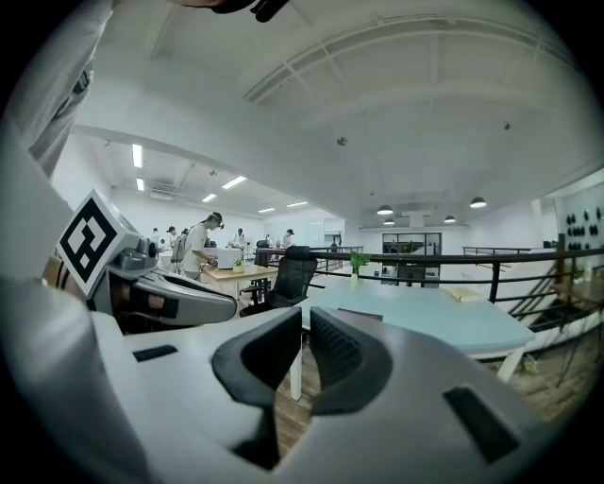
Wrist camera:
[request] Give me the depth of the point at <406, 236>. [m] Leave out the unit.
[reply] 6.221
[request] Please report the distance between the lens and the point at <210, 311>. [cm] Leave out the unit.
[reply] 11.2
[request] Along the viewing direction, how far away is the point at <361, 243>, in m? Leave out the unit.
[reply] 7.102
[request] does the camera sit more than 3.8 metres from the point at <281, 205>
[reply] Yes
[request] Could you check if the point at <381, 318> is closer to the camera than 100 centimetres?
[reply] Yes
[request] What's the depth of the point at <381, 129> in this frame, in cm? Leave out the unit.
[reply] 225.3
